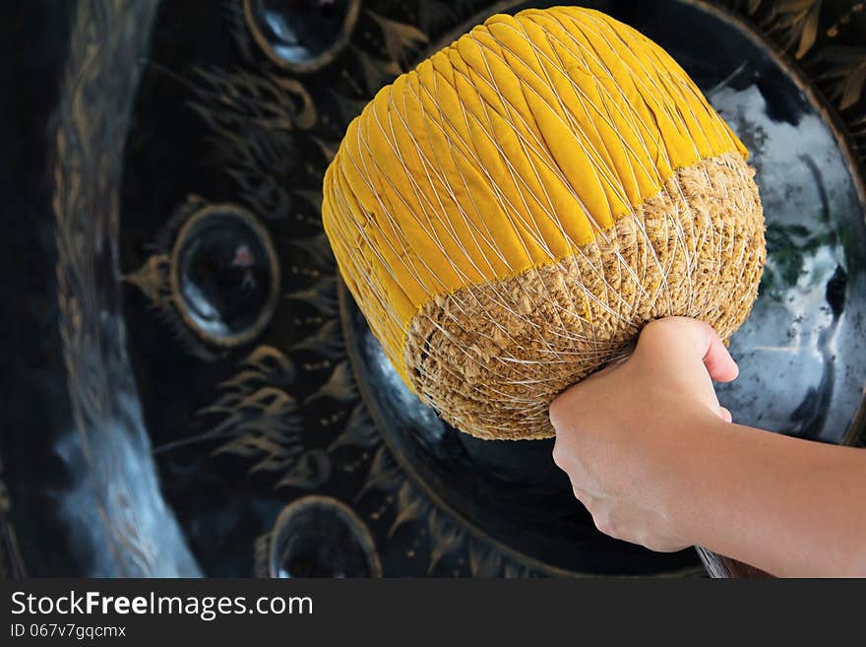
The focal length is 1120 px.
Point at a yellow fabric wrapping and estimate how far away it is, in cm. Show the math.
Position in the image: (505, 158)
Opposite edges: (334, 249), (676, 66)
Size in pixels = √((676 - 334)² + (249 - 66)²) = 388 px
Actual size ≈ 17.5 cm
Distance = focal length × actual size / size in pixels = 1120 × 17.5 / 388 = 50.5 cm
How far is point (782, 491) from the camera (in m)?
0.424
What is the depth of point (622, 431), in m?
0.497
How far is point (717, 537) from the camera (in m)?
0.445
